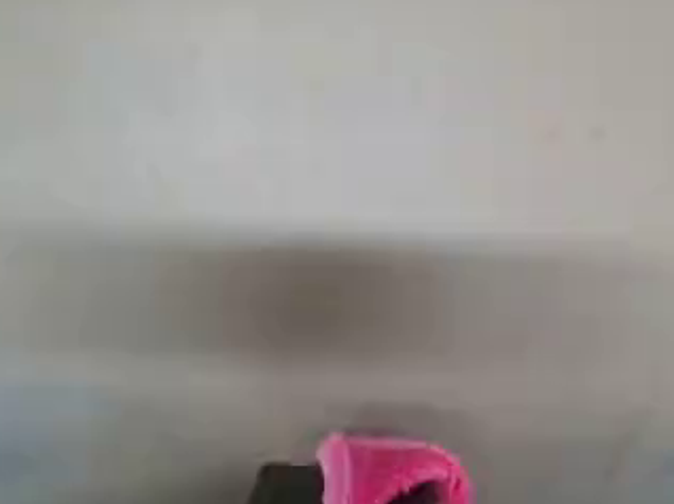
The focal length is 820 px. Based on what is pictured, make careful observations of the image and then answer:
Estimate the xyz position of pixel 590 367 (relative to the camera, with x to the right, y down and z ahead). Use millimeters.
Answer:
(70, 32, 222)

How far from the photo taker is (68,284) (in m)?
0.217

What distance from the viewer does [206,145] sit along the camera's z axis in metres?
0.216

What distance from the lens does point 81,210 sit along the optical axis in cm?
21.6

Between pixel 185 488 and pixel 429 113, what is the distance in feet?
0.389

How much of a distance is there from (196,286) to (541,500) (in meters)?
0.111

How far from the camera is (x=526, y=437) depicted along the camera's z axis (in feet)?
0.730

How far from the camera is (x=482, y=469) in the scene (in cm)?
22.2

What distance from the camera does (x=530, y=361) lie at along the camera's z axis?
0.727 ft

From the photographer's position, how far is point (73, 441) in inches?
8.61

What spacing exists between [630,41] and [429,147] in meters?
0.063

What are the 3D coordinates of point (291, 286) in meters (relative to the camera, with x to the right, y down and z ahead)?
(-0.012, 0.009, 0.219)

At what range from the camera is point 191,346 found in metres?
0.218

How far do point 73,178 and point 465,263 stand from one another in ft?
0.342

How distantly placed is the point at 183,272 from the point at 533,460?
0.354 ft

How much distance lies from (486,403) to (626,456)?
4.3cm

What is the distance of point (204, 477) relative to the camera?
22.0cm

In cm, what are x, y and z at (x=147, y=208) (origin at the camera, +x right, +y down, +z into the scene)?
(-4.9, -1.1, 21.6)
